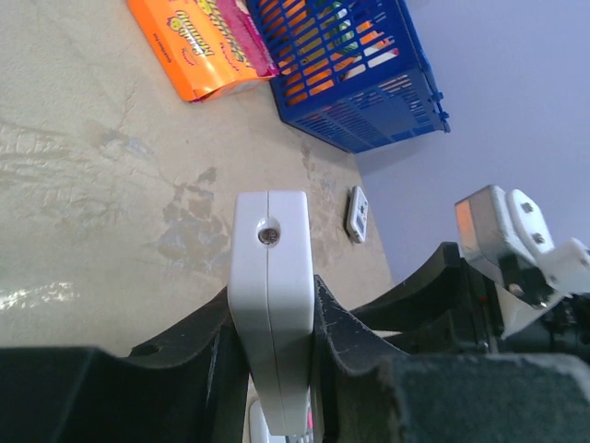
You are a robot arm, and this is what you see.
Query: Of the surface at (514, 262) and the surface at (15, 103), is the latter farther from the camera? Answer in JSON.
Result: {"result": true}
Query: Find the distance between the slim white remote control @ (270, 277) and the camera. Answer in centimetres. Answer in JSON.
Result: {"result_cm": 8.3}
Query: Depth to the surface at (92, 185), please. Answer in centimetres. Answer in JSON.
Result: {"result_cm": 22.8}
Query: Which is more close to camera, the surface at (484, 55) or the surface at (560, 350)? Answer in JSON.
Result: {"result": "surface at (560, 350)"}
Query: distance the slim white remote control @ (270, 277) and the surface at (335, 317)
Answer in centimetres. Answer in JSON.
Result: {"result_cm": 2.5}
Query: Of the surface at (335, 317) and the surface at (394, 319), which is a longer way from the camera? Answer in JSON.
Result: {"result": "surface at (394, 319)"}
Query: what is distance between the surface at (394, 319) and the surface at (484, 55)
Answer in centimetres. Answer in JSON.
Result: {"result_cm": 70.1}
